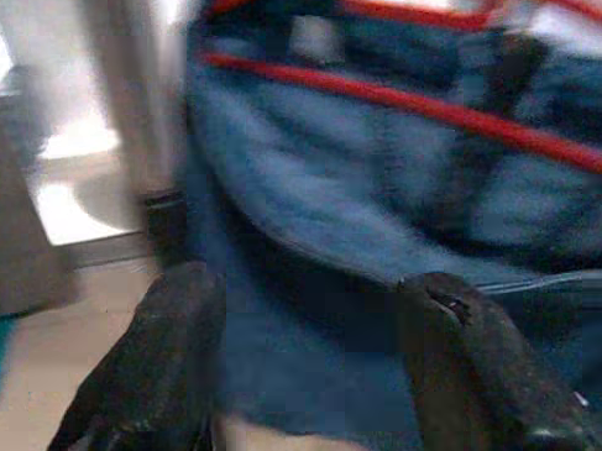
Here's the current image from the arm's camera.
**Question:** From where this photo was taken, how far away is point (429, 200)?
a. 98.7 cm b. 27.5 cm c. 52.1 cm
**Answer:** b

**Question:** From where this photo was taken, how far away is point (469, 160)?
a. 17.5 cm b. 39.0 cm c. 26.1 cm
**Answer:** c

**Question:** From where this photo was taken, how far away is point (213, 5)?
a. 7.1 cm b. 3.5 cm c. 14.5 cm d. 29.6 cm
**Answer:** d

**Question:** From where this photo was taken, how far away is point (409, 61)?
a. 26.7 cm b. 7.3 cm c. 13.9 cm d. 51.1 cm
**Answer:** a

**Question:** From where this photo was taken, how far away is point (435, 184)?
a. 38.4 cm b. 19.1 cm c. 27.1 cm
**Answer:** c

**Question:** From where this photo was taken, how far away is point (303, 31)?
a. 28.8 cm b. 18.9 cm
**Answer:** a

